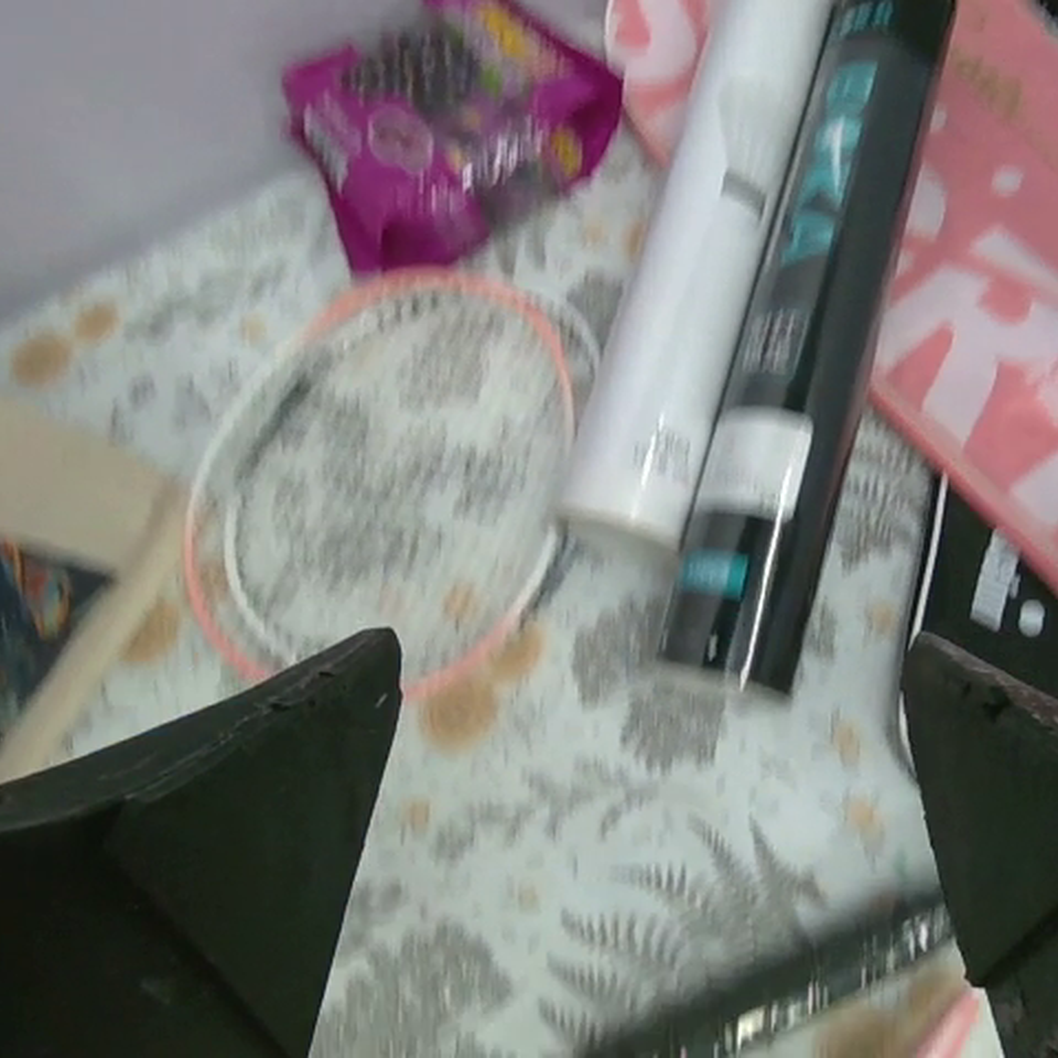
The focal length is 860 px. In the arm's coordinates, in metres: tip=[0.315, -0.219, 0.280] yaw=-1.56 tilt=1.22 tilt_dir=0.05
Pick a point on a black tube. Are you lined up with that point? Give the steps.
Black tube: at (805, 375)
Going straight down, the gripper lands at: (706, 778)
Offset right in the image ≈ 0.050 m
Offset up in the image ≈ 0.170 m
Image right, in the arm's axes = (cos(yaw), sin(yaw)) = (cos(-1.56), sin(-1.56)) = (0.011, -1.000)
Image up, in the arm's axes = (-sin(yaw), cos(yaw)) = (1.000, 0.011)
Move = offset right * image right + offset up * image up = 0.050 * (0.011, -1.000) + 0.170 * (1.000, 0.011) = (0.171, -0.048) m
New position = tip + move = (0.315, -0.219) + (0.171, -0.048) = (0.486, -0.267) m
Distance to move = sqrt(0.171^2 + (-0.048)^2) = 0.178 m
Lined up (within 0.02 m)? 0.178 >= 0.02, so no
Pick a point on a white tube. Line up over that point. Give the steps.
White tube: at (686, 289)
Going straight down, the gripper lands at: (706, 778)
Offset right in the image ≈ -0.005 m
Offset up in the image ≈ 0.222 m
Image right, in the arm's axes = (cos(yaw), sin(yaw)) = (cos(-1.56), sin(-1.56)) = (0.011, -1.000)
Image up, in the arm's axes = (-sin(yaw), cos(yaw)) = (1.000, 0.011)
Move = offset right * image right + offset up * image up = -0.005 * (0.011, -1.000) + 0.222 * (1.000, 0.011) = (0.222, 0.007) m
New position = tip + move = (0.315, -0.219) + (0.222, 0.007) = (0.537, -0.212) m
Distance to move = sqrt(0.222^2 + 0.007^2) = 0.222 m
Already lined up (within 0.02 m)? 0.222 >= 0.02, so no
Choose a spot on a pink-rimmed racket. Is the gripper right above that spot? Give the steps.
Pink-rimmed racket: at (378, 486)
Going straight down, the gripper lands at: (706, 778)
Offset right in the image ≈ -0.177 m
Offset up in the image ≈ 0.154 m
Image right, in the arm's axes = (cos(yaw), sin(yaw)) = (cos(-1.56), sin(-1.56)) = (0.011, -1.000)
Image up, in the arm's axes = (-sin(yaw), cos(yaw)) = (1.000, 0.011)
Move = offset right * image right + offset up * image up = -0.177 * (0.011, -1.000) + 0.154 * (1.000, 0.011) = (0.152, 0.179) m
New position = tip + move = (0.315, -0.219) + (0.152, 0.179) = (0.467, -0.040) m
Distance to move = sqrt(0.152^2 + 0.179^2) = 0.235 m
Lined up (within 0.02 m)? 0.235 >= 0.02, so no
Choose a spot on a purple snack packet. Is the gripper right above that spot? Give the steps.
Purple snack packet: at (444, 124)
Going straight down, the gripper lands at: (706, 778)
Offset right in the image ≈ -0.136 m
Offset up in the image ≈ 0.338 m
Image right, in the arm's axes = (cos(yaw), sin(yaw)) = (cos(-1.56), sin(-1.56)) = (0.011, -1.000)
Image up, in the arm's axes = (-sin(yaw), cos(yaw)) = (1.000, 0.011)
Move = offset right * image right + offset up * image up = -0.136 * (0.011, -1.000) + 0.338 * (1.000, 0.011) = (0.337, 0.140) m
New position = tip + move = (0.315, -0.219) + (0.337, 0.140) = (0.652, -0.079) m
Distance to move = sqrt(0.337^2 + 0.140^2) = 0.365 m
Lined up (within 0.02 m)? 0.365 >= 0.02, so no
